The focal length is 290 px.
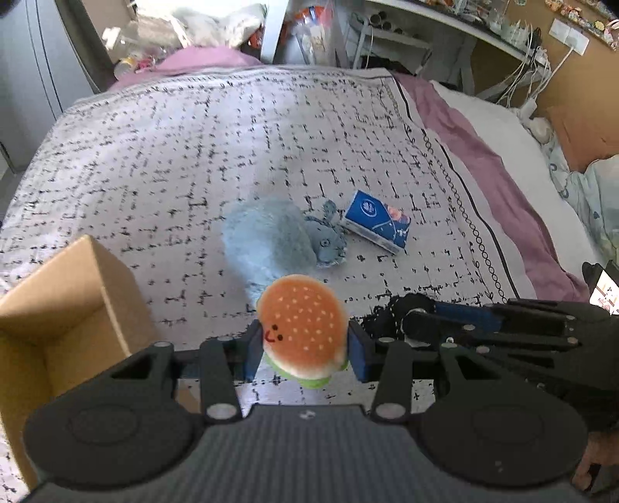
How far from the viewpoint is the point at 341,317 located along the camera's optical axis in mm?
141

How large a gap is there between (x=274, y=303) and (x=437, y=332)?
8.9 centimetres

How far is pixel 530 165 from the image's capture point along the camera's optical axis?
52.1cm

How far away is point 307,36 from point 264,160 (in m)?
0.715

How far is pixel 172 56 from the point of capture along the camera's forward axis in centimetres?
52.8

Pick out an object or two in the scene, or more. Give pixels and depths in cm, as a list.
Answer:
- fluffy blue plush toy [271,236]: 21.0 cm
- plush hamburger [303,329]: 13.6 cm
- blue tissue pack [377,223]: 29.4 cm
- open cardboard box [73,306]: 20.6 cm
- pink sheet [483,163]: 42.5 cm
- bedspread [154,155]: 35.9 cm

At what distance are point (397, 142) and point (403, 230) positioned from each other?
0.703ft

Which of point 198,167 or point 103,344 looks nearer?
point 103,344

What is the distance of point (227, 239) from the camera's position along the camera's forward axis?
0.737ft

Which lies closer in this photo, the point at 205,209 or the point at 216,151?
the point at 205,209

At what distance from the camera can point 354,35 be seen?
0.827 meters

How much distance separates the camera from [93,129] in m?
0.374

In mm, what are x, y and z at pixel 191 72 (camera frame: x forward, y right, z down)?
(502, -253, -410)

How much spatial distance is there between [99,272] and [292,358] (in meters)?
0.145

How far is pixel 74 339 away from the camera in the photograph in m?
0.215

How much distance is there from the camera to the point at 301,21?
0.712 m

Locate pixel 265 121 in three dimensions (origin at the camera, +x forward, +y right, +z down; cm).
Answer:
(41.1, -6.3, -21.2)

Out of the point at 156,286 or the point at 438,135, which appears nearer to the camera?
the point at 156,286
